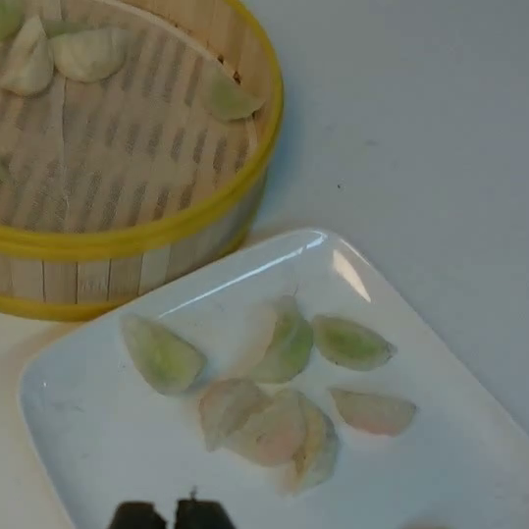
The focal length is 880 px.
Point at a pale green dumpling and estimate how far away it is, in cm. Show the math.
Position in the image: (169, 361)
Endpoints: (120, 330), (194, 381)
Apparent span = sqrt((194 - 120)^2 + (381 - 330)^2) = 90 px
True span ≈ 5.2 cm
Depth = focal length * true span / apparent span = 880 * 5.2 / 90 = 50.8 cm
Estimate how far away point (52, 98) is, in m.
0.563
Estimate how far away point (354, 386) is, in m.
0.509
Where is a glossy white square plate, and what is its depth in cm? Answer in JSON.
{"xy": [460, 476], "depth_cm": 48.6}
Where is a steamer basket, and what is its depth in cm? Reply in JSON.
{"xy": [125, 204], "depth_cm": 53.3}
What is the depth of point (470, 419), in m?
0.505
